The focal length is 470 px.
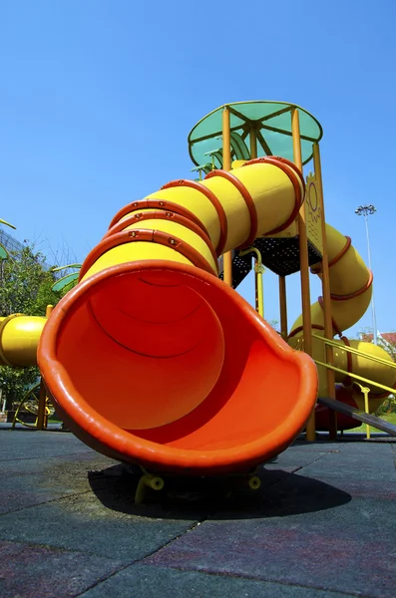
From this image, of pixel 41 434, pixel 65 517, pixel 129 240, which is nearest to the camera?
pixel 65 517

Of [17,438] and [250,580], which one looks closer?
[250,580]

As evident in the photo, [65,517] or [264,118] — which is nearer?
[65,517]

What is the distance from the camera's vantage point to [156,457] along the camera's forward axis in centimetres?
185

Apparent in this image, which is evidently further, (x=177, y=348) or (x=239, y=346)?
(x=177, y=348)

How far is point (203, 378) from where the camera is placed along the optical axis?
3465 mm

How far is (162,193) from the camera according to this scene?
13.5 feet

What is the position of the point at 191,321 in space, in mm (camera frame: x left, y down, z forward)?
(56, 182, 3842)

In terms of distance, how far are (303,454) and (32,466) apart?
2.51 meters

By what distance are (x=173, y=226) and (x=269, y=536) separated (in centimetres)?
233

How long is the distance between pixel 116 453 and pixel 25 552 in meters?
0.55

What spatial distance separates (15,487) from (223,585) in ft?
5.67

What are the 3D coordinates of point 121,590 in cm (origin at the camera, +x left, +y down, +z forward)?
(18, 70, 114)

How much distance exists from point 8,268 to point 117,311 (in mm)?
16707

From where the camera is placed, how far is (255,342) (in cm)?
297

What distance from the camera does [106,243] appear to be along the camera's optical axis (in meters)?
3.10

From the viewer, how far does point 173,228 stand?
347 centimetres

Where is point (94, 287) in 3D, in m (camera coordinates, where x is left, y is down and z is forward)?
(0.53, -0.06, 2.44)

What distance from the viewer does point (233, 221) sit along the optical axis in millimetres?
4680

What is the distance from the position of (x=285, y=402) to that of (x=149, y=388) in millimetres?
1283

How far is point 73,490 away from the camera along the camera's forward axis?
2498 millimetres

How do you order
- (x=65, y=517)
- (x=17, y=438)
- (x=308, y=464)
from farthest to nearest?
(x=17, y=438), (x=308, y=464), (x=65, y=517)

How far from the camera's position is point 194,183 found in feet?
14.4
